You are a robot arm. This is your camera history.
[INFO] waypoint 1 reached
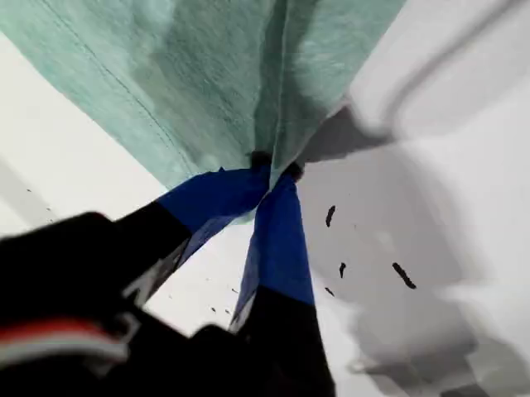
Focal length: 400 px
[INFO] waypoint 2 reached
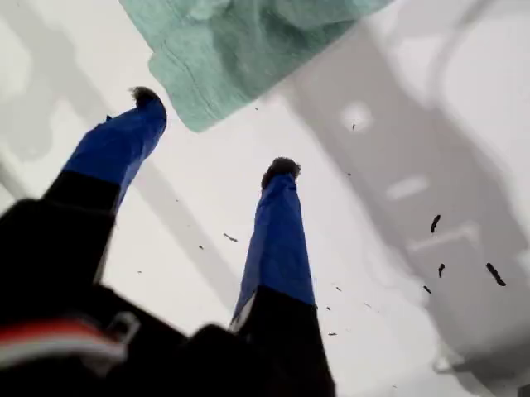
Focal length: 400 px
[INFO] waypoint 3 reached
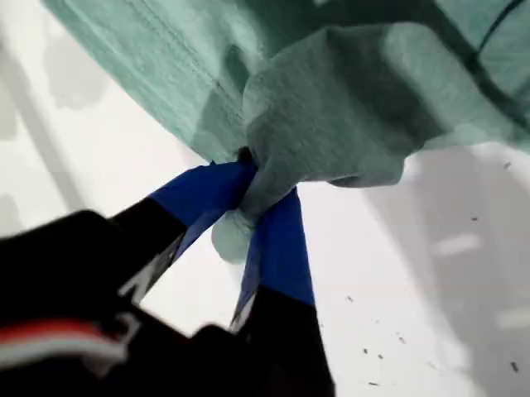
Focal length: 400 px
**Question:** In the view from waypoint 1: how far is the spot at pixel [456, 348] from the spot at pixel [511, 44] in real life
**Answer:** Just about 14.9 cm.

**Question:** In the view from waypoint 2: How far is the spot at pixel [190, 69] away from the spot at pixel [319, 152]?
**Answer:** roughly 7.9 cm

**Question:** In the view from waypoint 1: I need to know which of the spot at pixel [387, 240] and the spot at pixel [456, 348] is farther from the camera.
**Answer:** The more distant is the spot at pixel [456, 348].

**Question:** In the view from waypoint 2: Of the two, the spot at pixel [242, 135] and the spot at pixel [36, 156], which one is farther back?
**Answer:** The farther one is the spot at pixel [36, 156].

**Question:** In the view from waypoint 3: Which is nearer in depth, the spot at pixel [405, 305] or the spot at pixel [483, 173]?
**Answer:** The closer one is the spot at pixel [483, 173].

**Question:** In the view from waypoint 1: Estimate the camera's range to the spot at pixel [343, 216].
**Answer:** Approximately 16.6 cm.

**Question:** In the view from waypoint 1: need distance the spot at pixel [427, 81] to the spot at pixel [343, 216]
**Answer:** approx 6.4 cm

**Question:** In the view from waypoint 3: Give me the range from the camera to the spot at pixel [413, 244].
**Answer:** Estimated at 19.7 cm.

